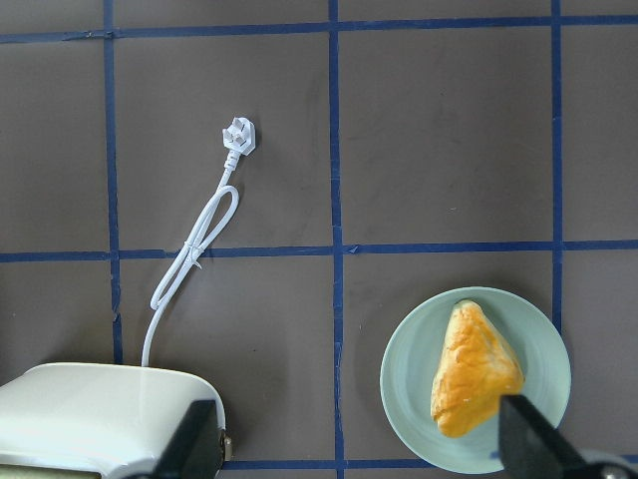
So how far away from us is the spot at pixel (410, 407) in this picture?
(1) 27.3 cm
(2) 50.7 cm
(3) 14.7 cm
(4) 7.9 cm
2
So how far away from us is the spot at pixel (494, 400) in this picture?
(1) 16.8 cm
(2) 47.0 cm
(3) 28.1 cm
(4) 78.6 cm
2
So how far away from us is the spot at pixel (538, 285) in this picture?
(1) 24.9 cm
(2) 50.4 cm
2
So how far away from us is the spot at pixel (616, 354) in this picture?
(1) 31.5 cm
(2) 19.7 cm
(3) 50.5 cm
3
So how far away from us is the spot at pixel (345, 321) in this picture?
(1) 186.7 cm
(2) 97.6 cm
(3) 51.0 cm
3
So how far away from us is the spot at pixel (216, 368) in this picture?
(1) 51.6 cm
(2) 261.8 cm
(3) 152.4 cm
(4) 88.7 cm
1
